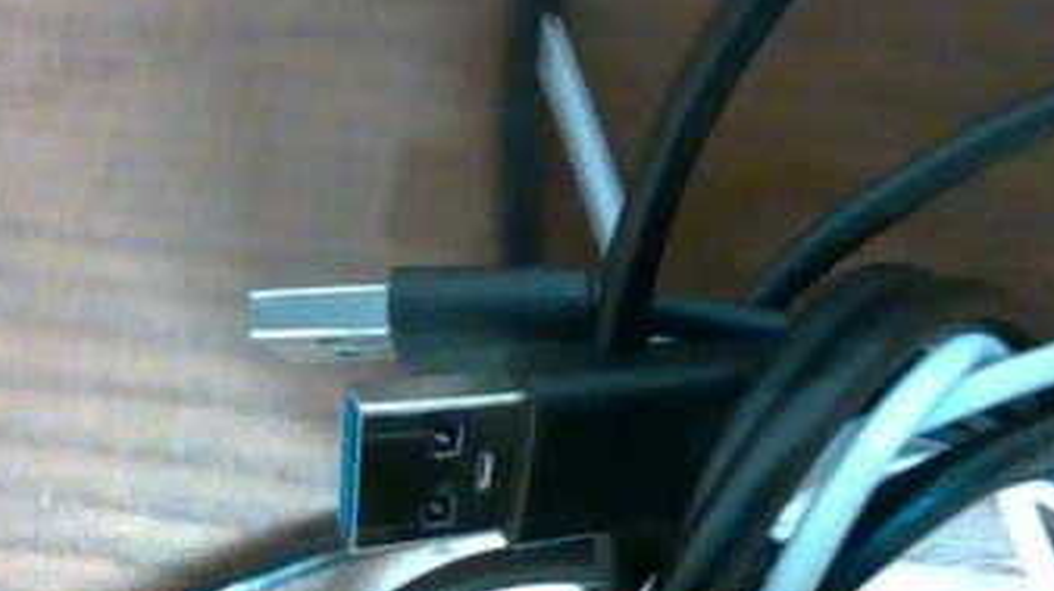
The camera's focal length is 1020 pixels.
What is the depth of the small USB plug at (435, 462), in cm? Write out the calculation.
Physical span ≈ 1.5 cm
Edges: (345, 462), (523, 462)
Span in the image = 523 - 345 = 178 px
Depth = focal length × physical span / span in the image = 1020 × 1.5 / 178 = 8.6 cm
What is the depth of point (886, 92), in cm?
10.6
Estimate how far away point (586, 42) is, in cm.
10.5
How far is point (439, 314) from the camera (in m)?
0.100
